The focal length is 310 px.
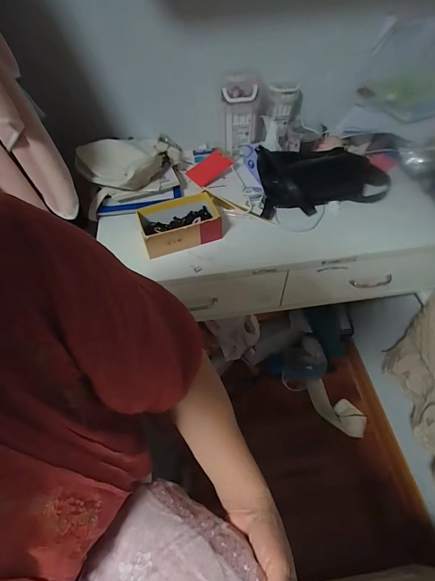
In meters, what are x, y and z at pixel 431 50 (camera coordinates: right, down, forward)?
(0.566, -0.634, 0.824)

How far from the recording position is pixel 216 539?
33.4 cm

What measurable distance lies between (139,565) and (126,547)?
0.022 m

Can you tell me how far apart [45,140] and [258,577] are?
2.447 ft

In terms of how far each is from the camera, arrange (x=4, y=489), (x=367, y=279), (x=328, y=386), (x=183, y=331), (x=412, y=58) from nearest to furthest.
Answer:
(x=4, y=489), (x=183, y=331), (x=367, y=279), (x=412, y=58), (x=328, y=386)

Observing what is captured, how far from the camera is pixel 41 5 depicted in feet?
2.430

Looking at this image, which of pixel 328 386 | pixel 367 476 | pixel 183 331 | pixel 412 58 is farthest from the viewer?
pixel 328 386

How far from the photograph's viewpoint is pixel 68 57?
2.675 ft

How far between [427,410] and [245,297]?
23.21 inches

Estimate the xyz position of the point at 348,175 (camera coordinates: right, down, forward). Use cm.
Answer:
(32.1, -28.3, 76.7)

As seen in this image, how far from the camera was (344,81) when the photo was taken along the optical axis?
899 mm

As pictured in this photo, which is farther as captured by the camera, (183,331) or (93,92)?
(93,92)

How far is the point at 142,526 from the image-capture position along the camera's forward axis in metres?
0.337

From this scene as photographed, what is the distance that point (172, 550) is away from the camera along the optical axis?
322 mm

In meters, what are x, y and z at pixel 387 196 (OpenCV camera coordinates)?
(0.427, -0.237, 0.786)

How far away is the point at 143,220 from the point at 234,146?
14.67 inches

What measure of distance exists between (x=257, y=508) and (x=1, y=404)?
30.8 centimetres

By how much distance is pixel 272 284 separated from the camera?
74.2 centimetres

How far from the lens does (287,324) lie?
1.295m

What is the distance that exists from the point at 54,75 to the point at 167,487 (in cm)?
104.5

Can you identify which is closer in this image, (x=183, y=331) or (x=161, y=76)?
(x=183, y=331)

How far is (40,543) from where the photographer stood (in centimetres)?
23.7

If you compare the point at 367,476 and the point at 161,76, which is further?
the point at 367,476
